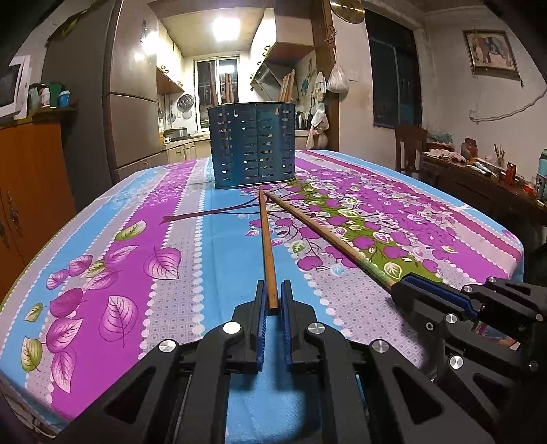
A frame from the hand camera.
| sensor-to-spot at 419,116 distance | 166 centimeters. |
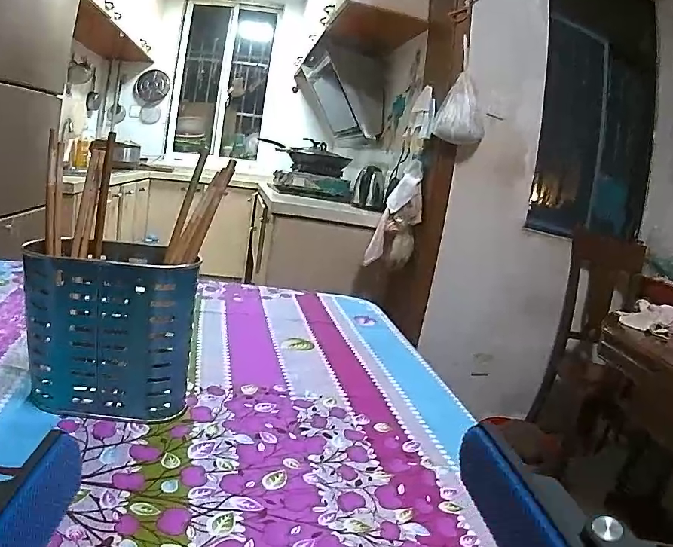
| sensor-to-spot at 434,75 distance | 165 centimeters. |
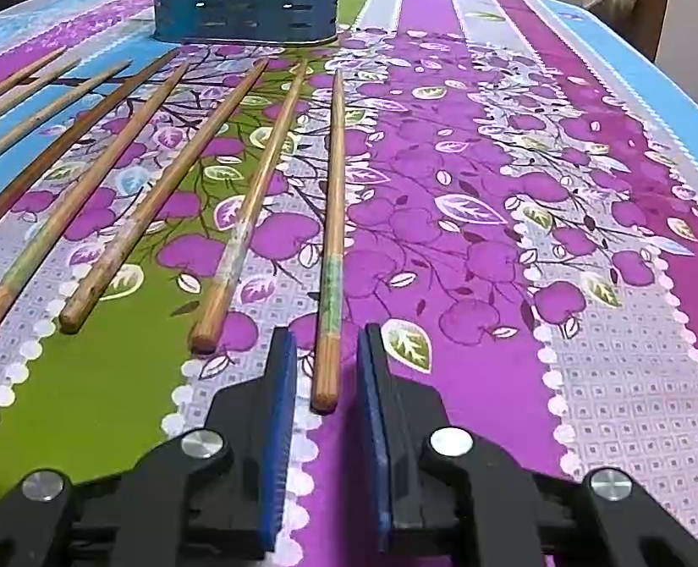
| sensor-to-spot at 131,162 distance | 21 centimeters. |
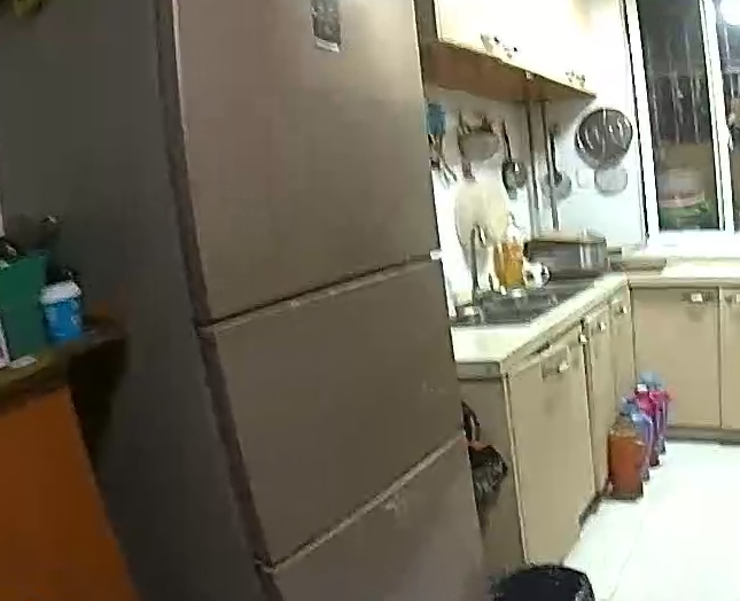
| sensor-to-spot at 34,575 distance | 89 centimeters. |
